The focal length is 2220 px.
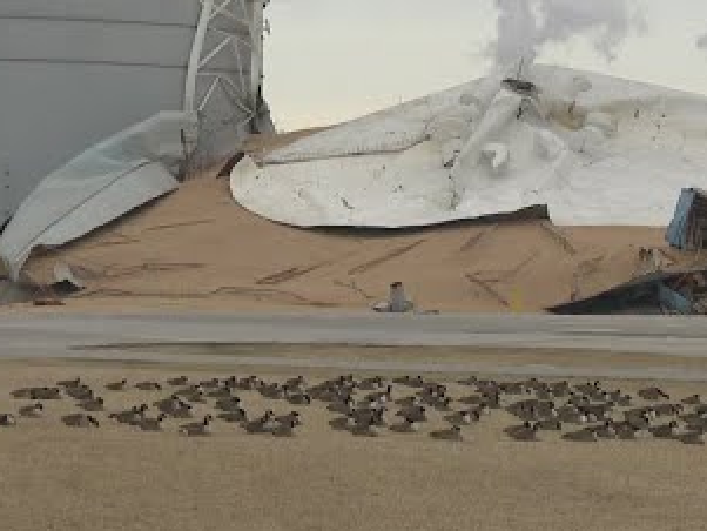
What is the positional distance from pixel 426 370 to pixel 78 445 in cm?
1424

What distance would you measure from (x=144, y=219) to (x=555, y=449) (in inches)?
2031

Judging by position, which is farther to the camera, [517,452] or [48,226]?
[48,226]

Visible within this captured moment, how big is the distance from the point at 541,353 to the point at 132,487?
23.2 m

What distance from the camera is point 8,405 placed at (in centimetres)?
3100

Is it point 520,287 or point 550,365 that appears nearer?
point 550,365

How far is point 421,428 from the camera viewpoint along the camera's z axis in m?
27.6

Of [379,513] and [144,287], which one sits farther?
[144,287]

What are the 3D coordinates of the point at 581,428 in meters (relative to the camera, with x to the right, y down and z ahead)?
(2.78, 2.00, 27.04)

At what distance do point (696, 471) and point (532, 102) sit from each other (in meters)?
55.8

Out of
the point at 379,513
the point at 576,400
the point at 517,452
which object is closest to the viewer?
the point at 379,513

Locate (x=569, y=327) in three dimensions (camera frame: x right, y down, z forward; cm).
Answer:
(530, 153, 5438)

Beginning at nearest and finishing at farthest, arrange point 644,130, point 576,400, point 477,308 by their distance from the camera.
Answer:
point 576,400
point 477,308
point 644,130

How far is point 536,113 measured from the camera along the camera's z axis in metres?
77.5

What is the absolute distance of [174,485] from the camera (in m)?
21.5

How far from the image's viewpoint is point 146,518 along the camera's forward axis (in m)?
19.0

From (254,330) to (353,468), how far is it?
99.2 ft

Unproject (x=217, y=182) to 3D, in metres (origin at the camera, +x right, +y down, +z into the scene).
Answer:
(-4.82, -2.96, 79.27)

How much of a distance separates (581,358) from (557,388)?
9.25m

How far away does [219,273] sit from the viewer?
7093 centimetres

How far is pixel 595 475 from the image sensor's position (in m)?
22.3

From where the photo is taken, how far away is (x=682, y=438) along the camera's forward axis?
85.6ft

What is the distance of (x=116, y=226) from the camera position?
75.2 metres
